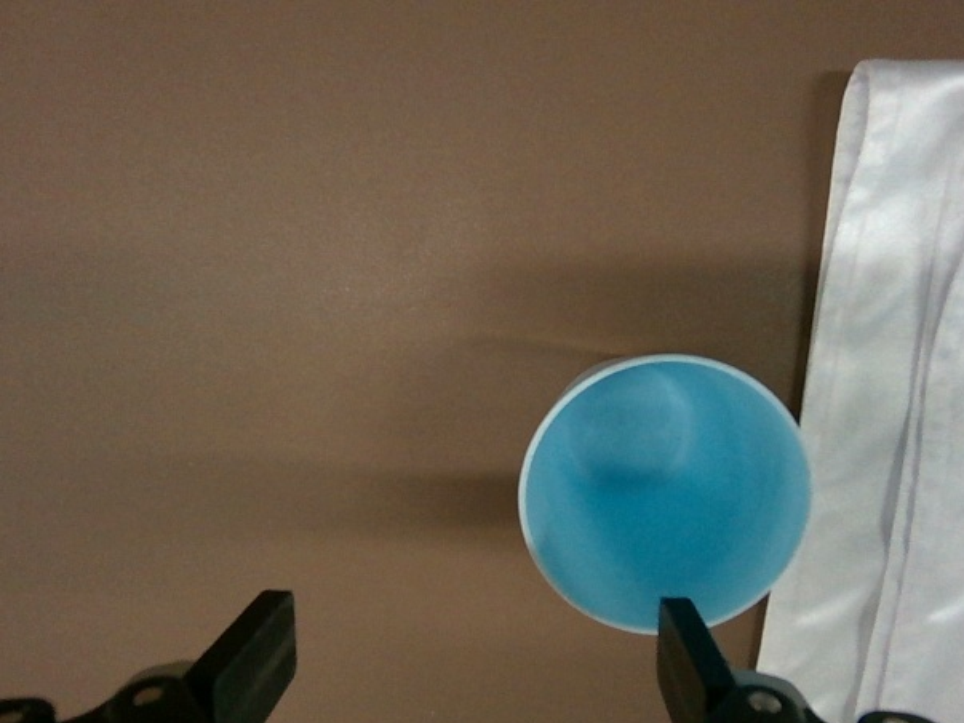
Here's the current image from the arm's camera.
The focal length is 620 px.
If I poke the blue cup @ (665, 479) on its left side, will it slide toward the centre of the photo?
no

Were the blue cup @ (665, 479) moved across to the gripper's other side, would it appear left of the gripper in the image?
yes

